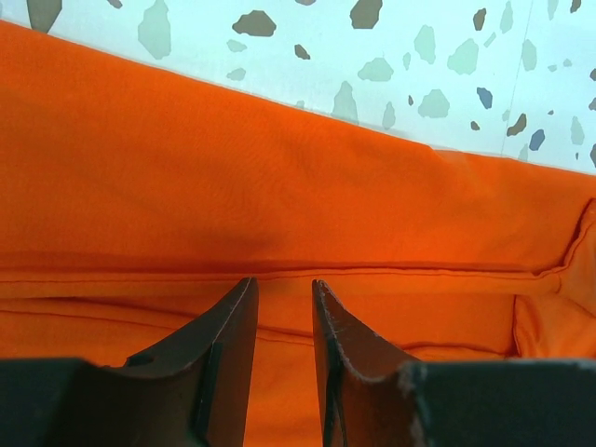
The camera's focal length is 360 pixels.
depth from camera for point (x=254, y=77)
(in cm) Answer in JSON.
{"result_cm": 16.2}
depth from camera for point (x=381, y=423)
(in cm) Answer in JSON.
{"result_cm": 4.5}
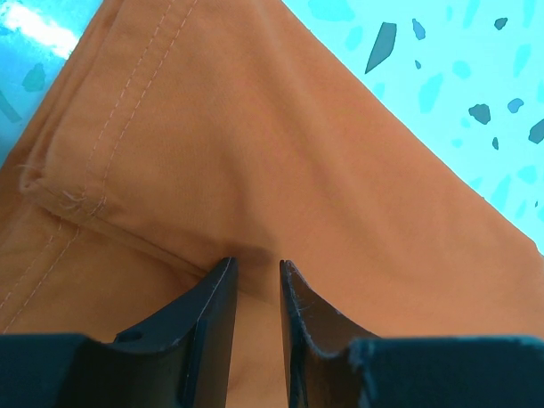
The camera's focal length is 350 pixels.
depth from camera for point (x=344, y=102)
(in cm) Answer in JSON.
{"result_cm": 15.9}
depth from camera for point (x=376, y=323)
(in cm) Answer in JSON.
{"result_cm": 19.8}
